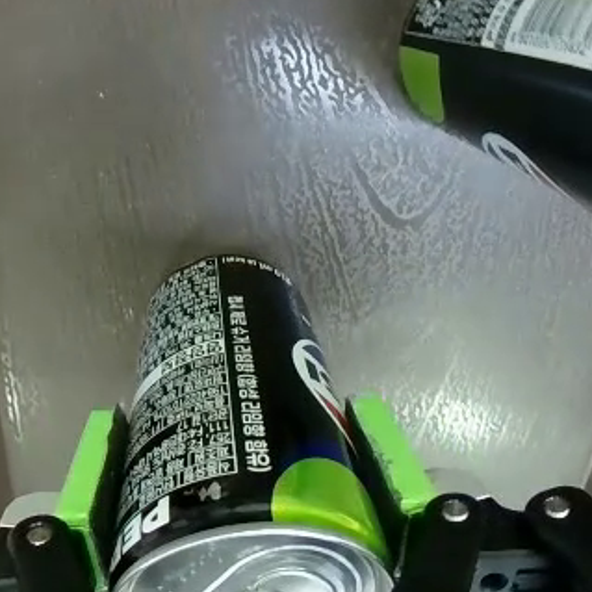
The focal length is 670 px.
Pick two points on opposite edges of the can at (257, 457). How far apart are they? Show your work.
Actual span ~ 4.1 cm
Edges: (127, 463), (353, 453)
Apparent span = sqrt((353 - 127)**2 + (463 - 453)**2) = 226 px
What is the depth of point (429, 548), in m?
0.09
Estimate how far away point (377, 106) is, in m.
0.20
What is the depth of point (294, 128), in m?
0.20
